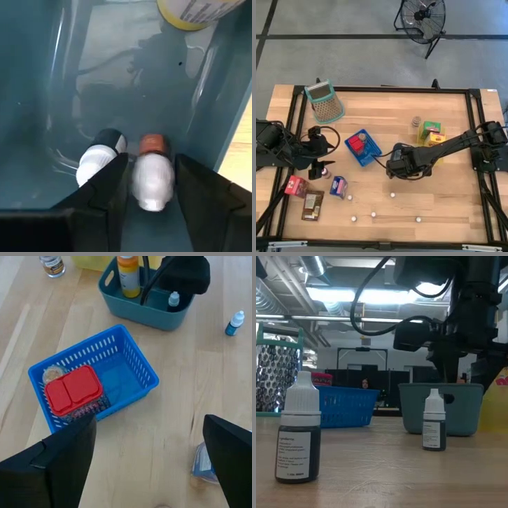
- Is the small white-capped bottle near (x=153, y=179) less than 3 centimeters away from the gripper tips or not? (yes/no)
- yes
